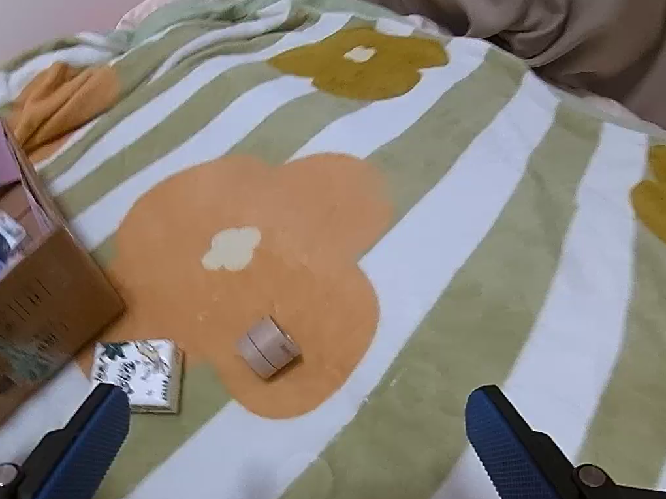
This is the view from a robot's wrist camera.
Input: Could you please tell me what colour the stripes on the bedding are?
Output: Green and white
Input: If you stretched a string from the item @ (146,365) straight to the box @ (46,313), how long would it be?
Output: Roughly 8.2 cm.
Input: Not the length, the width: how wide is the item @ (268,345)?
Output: 3.4 cm wide.
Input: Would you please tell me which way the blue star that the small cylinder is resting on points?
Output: It's resting on an orange flower, not a blue star.
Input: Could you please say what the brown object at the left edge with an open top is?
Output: It is an open cardboard box.
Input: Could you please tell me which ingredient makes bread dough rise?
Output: Yeast
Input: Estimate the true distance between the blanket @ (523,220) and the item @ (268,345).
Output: About 24.8 cm, straight-line.
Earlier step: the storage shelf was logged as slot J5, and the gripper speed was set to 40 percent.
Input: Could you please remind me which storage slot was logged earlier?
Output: The storage slot logged earlier was J5.
